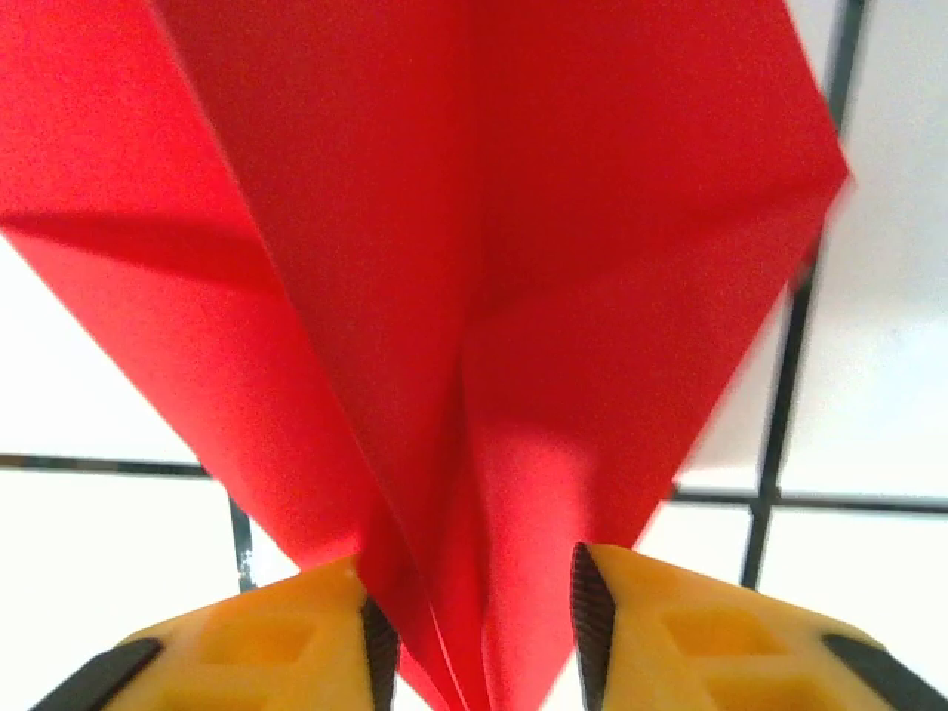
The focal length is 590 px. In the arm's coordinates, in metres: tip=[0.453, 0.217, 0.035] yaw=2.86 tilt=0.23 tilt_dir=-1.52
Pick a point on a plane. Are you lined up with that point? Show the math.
Plane: at (489, 296)
Spot straight below the gripper: (487, 568)
Error right in the picture ≈ 0.001 m
Error up in the picture ≈ 0.045 m
Picture right, in the arm's axes = (cos(yaw), sin(yaw)) = (cos(2.86), sin(2.86)) = (-0.961, 0.278)
Picture up, in the arm's axes = (-sin(yaw), cos(yaw)) = (-0.278, -0.961)
Move = error right × picture right + error up × picture up = 0.001 × (-0.961, 0.278) + 0.045 × (-0.278, -0.961) = (-0.013, -0.043) m
New position = tip + move = (0.453, 0.217) + (-0.013, -0.043) = (0.440, 0.174) m
Length of the move = √((-0.013)² + (-0.043)²) = 0.045 m
Lined up (within 0.02 m)? 0.045 ≥ 0.02, so no
